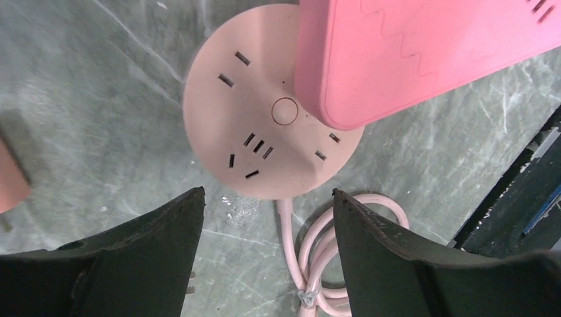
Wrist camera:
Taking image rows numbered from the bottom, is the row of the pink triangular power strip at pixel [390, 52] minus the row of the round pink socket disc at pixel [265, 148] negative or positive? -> positive
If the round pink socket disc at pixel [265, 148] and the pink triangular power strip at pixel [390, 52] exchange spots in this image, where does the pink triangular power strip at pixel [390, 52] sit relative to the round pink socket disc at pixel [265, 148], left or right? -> left
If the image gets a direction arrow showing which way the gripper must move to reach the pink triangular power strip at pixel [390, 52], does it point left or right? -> right
